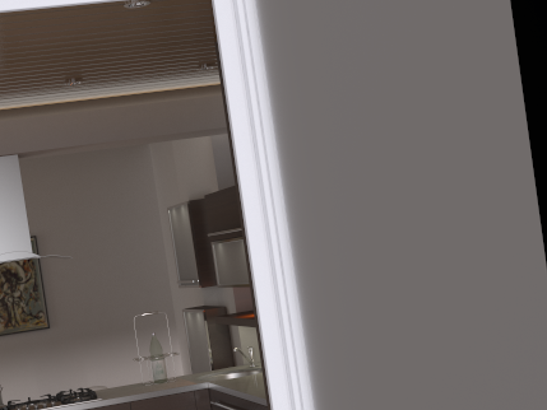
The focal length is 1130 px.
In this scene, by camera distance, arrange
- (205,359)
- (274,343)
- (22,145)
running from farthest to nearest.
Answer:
(205,359)
(22,145)
(274,343)

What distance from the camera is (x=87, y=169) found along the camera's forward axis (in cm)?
968

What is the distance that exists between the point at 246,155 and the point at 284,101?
7.9 inches

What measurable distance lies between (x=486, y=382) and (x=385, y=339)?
0.37 meters

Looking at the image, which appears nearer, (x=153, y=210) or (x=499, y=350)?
(x=499, y=350)

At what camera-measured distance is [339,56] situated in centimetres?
354

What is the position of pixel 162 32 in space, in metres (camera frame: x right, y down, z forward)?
(-0.50, -0.78, 5.14)

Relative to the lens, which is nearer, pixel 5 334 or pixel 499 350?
pixel 499 350

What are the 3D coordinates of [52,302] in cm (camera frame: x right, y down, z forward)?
(-188, 83, 950)

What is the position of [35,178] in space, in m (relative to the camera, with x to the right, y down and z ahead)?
(-2.03, -0.23, 9.53)

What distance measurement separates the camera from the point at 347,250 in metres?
3.50

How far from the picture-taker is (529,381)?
3663 mm

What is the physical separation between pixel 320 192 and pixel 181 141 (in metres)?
4.83

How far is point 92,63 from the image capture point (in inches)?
221

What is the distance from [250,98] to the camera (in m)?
3.47

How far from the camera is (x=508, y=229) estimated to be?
12.1 feet

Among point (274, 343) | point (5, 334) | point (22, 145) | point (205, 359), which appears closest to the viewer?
point (274, 343)

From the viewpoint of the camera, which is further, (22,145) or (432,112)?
(22,145)

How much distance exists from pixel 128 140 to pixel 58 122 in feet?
1.49

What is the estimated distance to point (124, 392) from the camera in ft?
22.4

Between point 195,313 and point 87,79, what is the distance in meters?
2.34

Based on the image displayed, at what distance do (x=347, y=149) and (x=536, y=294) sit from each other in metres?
0.78

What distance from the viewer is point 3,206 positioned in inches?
261
